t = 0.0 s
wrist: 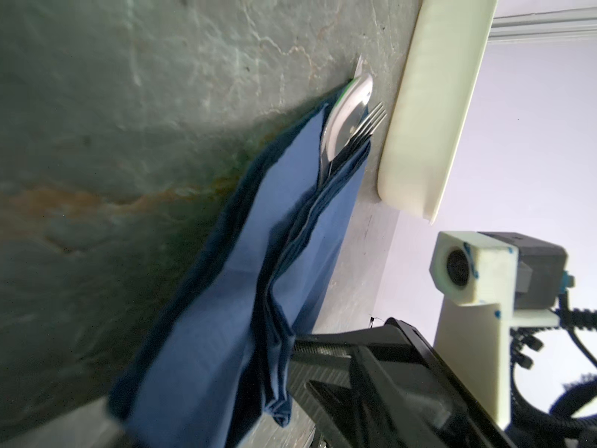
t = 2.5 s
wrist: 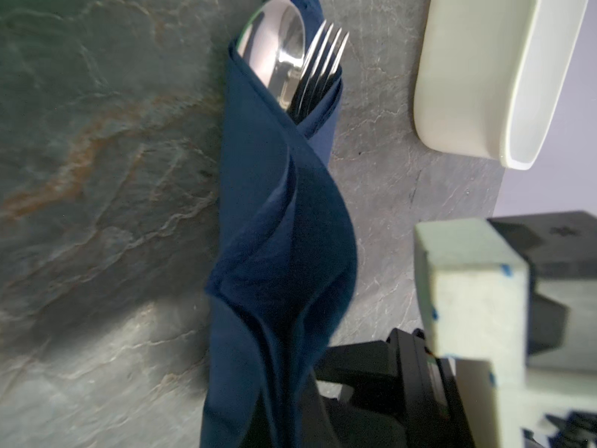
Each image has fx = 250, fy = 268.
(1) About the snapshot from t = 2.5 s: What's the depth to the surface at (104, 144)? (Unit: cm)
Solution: 8.0
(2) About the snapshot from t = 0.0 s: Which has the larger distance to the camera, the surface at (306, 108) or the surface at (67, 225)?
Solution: surface at (306, 108)
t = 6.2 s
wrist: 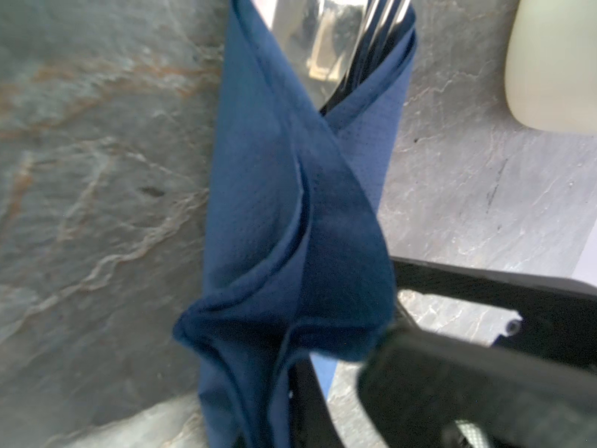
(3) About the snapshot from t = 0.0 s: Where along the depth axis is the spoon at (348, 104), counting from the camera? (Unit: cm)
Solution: 13.3
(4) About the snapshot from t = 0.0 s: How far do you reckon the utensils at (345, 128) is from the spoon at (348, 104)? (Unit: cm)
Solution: 1.2
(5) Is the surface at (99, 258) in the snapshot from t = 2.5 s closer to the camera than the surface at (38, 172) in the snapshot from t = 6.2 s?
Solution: No
